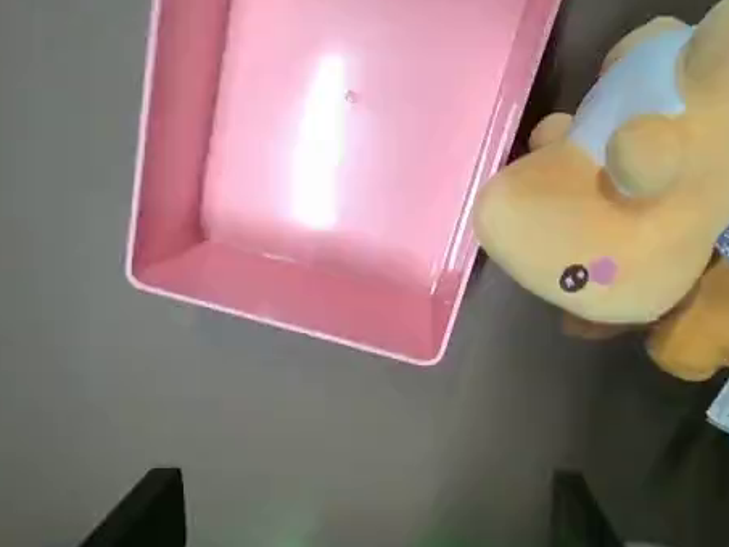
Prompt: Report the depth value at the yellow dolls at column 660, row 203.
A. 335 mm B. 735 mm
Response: A. 335 mm

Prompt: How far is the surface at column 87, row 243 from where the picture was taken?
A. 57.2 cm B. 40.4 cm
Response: A. 57.2 cm

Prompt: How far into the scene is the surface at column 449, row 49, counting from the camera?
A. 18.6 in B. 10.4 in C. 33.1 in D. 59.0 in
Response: A. 18.6 in

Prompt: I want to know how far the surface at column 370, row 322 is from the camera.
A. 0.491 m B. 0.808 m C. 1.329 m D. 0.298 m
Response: A. 0.491 m

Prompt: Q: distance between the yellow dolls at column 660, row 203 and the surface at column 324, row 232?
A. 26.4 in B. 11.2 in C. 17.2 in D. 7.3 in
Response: B. 11.2 in

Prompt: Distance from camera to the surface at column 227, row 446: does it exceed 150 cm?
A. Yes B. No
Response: B. No

